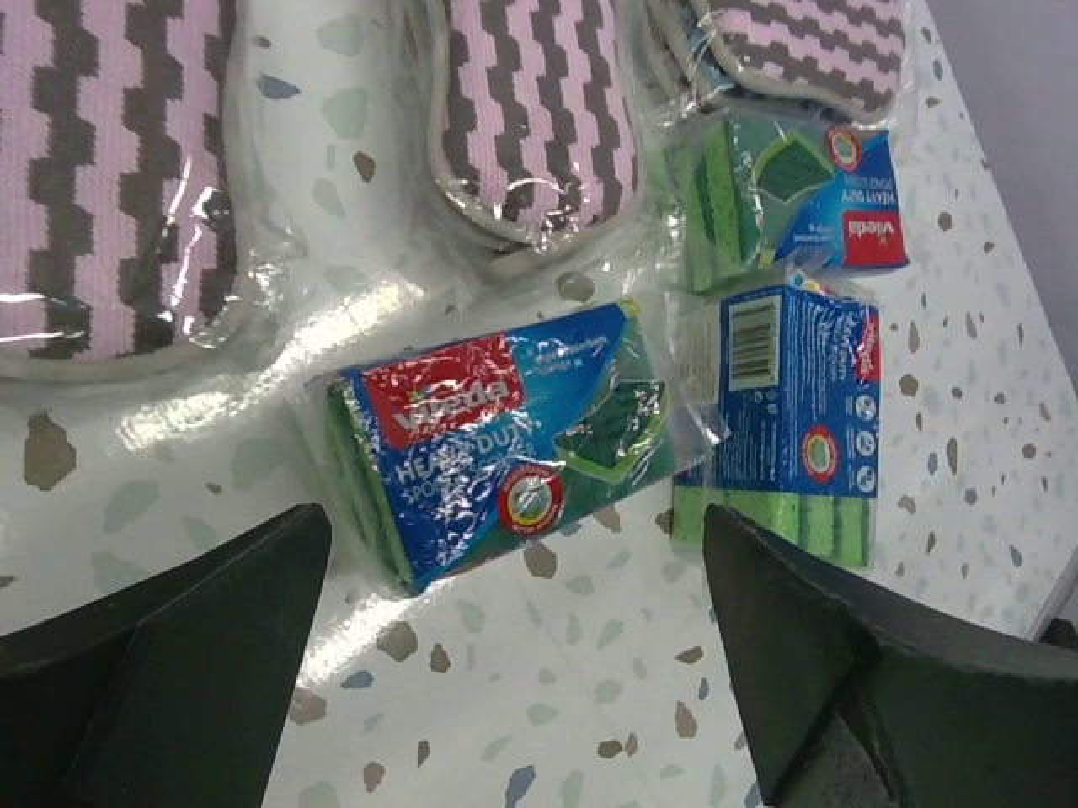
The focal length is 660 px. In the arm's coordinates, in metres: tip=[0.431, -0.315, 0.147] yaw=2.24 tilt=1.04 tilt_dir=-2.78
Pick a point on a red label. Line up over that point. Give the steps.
Red label: at (432, 394)
Going straight down, the gripper lands at: (422, 510)
Error right in the picture ≈ 0.002 m
Error up in the picture ≈ 0.037 m
Picture right, in the arm's axes = (cos(yaw), sin(yaw)) = (cos(2.24), sin(2.24)) = (-0.620, 0.784)
Picture up, in the arm's axes = (-sin(yaw), cos(yaw)) = (-0.784, -0.620)
Move = error right · picture right + error up · picture up = 0.002 · (-0.620, 0.784) + 0.037 · (-0.784, -0.620) = (-0.030, -0.021) m
Goal = tip + move = (0.431, -0.315) + (-0.030, -0.021) = (0.401, -0.336) m
Distance to move = √((-0.030)² + (-0.021)²) = 0.037 m
Lined up before the move (within 0.02 m)? 0.037 ≥ 0.02, so no
